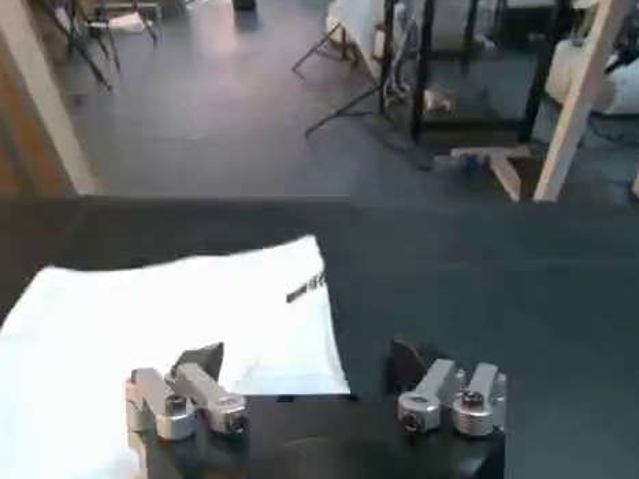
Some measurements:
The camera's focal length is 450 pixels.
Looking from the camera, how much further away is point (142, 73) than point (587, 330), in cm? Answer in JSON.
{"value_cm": 301.0}

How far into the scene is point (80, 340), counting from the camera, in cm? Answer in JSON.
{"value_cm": 23.6}

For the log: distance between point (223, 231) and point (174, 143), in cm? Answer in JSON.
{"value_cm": 217.3}

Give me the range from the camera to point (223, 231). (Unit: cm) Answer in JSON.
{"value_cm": 31.3}

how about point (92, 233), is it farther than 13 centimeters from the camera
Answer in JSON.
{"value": true}

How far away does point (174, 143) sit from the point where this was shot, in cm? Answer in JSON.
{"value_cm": 231.3}

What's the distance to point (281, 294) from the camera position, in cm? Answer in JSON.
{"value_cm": 26.2}

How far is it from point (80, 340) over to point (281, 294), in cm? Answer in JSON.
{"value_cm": 11.3}

